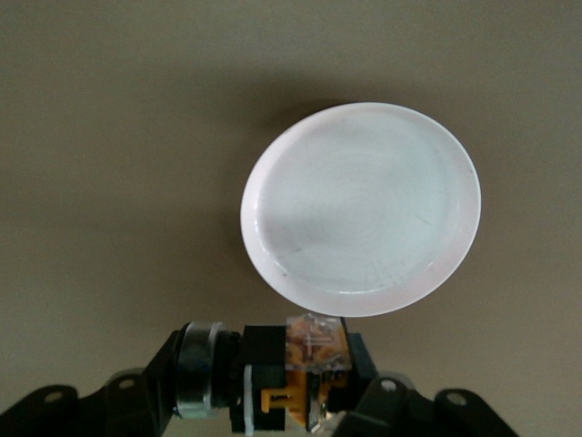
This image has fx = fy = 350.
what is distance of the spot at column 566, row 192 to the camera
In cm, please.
27.8 cm

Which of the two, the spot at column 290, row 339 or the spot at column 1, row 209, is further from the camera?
the spot at column 1, row 209

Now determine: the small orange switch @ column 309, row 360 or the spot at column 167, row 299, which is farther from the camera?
the spot at column 167, row 299

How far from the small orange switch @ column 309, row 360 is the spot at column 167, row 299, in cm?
24.3 cm

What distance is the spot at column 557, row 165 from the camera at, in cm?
26.9 cm

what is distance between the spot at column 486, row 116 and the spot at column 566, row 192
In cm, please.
9.7 cm

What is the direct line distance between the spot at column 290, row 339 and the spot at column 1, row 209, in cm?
29.7 cm

